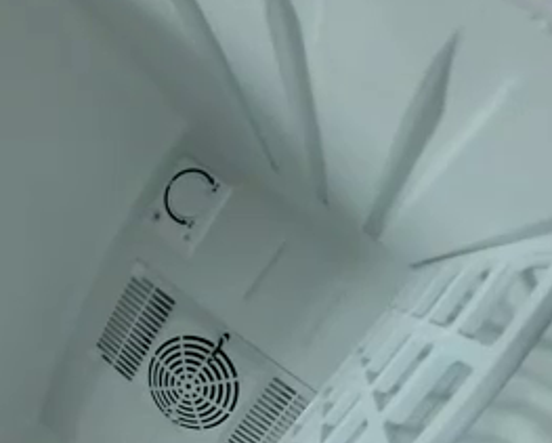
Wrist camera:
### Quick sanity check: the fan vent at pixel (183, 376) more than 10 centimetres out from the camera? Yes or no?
Yes

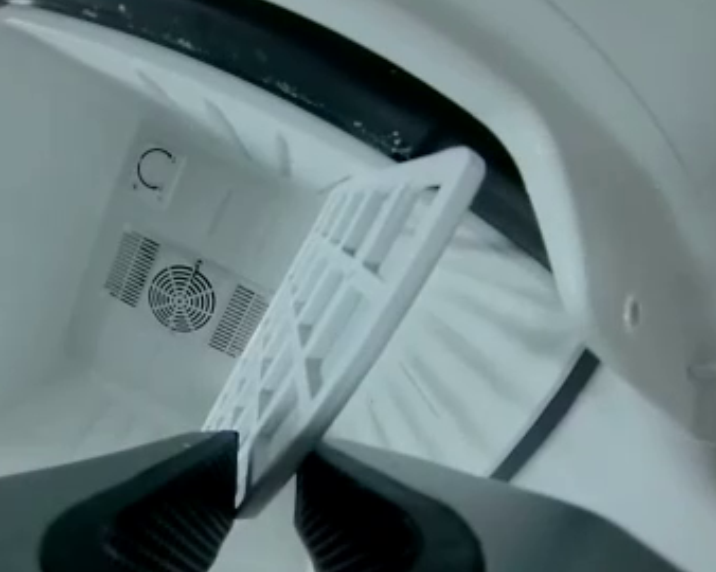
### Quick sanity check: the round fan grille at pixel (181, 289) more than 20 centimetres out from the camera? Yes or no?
Yes

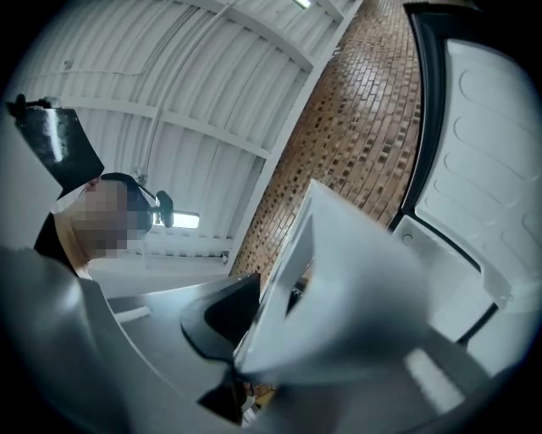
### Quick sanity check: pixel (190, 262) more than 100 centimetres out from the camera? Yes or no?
Yes

